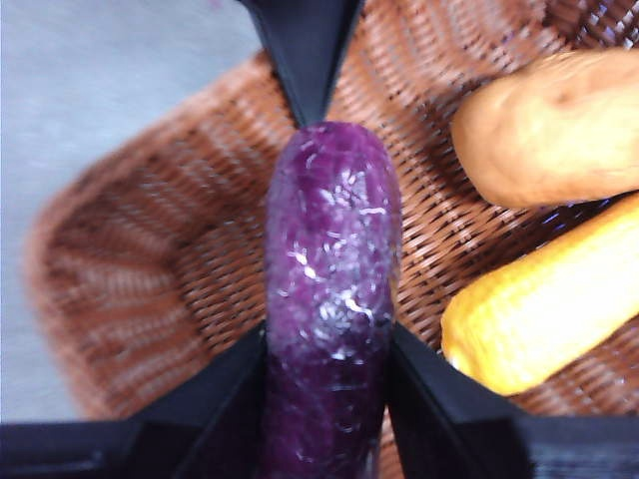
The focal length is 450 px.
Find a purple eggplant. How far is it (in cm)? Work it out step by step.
Location: (329, 300)
Edges: (267, 299), (393, 301)
Span in the image = sqrt((393 - 267)^2 + (301 - 299)^2) = 126 px
Actual span: about 2.8 cm
Distance = focal length * actual span / span in the image = 450 * 2.8 / 126 = 10.0 cm
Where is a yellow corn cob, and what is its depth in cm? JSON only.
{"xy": [544, 300], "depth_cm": 19.4}
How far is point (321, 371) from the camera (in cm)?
9.5
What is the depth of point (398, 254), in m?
0.10
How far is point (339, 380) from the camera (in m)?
0.10
